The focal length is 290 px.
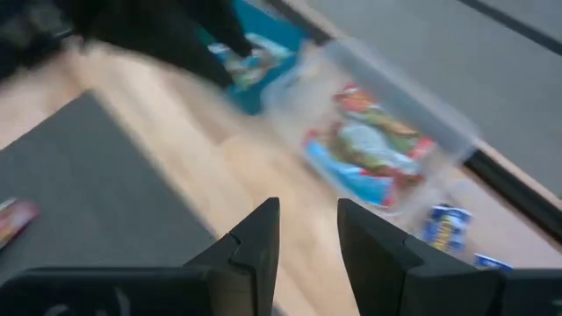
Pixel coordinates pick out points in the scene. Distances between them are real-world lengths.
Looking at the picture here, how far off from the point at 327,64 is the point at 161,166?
28.5cm

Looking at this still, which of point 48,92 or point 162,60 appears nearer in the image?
point 162,60

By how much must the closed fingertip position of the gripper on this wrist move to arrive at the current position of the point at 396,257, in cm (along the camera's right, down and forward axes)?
(1.5, 0.3, -4.6)

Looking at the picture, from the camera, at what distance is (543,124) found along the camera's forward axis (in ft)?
4.121

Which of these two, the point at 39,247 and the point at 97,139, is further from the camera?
the point at 97,139

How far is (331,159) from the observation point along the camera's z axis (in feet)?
1.209

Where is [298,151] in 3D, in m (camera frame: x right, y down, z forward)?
(0.021, -0.011, 0.382)

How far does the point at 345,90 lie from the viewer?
0.409 m

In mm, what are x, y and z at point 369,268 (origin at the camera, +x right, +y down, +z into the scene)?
(23, 29, 76)

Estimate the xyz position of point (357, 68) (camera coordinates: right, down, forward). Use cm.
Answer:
(10.7, -13.1, 40.5)

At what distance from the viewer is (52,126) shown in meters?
0.443

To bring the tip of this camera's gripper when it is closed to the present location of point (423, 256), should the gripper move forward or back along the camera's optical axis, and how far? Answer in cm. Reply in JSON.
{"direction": "back", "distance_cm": 4.6}

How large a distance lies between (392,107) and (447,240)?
18.3 centimetres

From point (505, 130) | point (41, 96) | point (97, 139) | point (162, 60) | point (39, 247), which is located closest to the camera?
point (162, 60)

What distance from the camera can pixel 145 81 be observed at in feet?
1.514

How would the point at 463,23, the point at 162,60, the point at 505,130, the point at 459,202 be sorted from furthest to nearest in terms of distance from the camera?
the point at 463,23
the point at 505,130
the point at 459,202
the point at 162,60

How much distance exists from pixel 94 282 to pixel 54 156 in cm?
49.7

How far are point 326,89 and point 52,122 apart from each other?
43.1cm

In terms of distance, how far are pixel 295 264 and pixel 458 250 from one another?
0.593ft

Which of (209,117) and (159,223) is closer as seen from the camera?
(159,223)

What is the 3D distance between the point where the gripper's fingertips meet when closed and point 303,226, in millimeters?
240

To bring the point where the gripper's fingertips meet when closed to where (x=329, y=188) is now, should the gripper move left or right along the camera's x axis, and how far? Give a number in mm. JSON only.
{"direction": "right", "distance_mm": 48}

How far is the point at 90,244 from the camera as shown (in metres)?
0.359

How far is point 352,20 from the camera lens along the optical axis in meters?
1.631

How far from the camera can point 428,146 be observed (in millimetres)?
346

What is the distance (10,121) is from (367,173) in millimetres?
559

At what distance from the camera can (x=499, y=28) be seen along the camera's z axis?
1497mm
